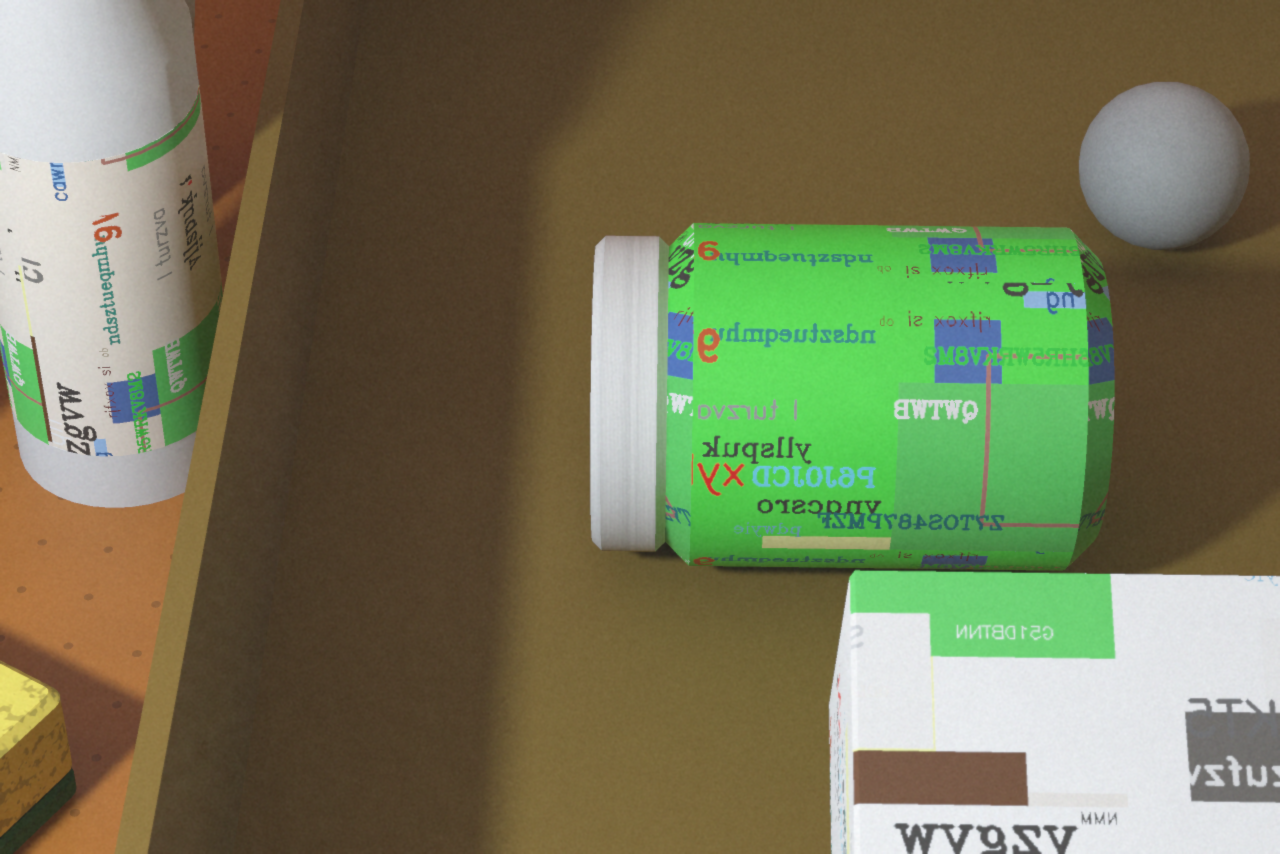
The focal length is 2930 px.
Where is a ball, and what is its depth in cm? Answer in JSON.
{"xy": [1164, 165], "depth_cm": 67.4}
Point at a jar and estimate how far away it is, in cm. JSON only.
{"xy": [851, 396], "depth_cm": 57.0}
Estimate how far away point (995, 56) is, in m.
0.76
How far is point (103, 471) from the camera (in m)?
0.63
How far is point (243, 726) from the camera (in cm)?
57.1
